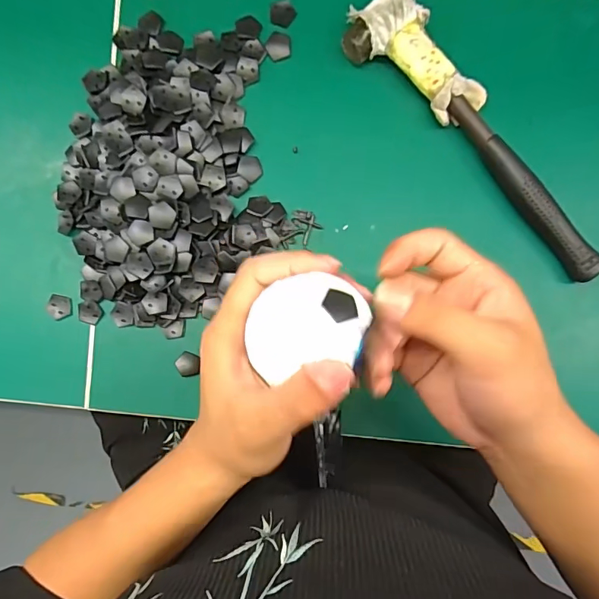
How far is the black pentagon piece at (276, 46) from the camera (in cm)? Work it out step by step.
Opposite edges: (276, 31), (276, 62)
True size ≈ 2.3 cm
Size in pixels = 62 - 31 = 31 px
Focal length ≈ 440 px
Depth = focal length × true size / size in pixels = 440 × 2.3 / 31 = 32.6 cm
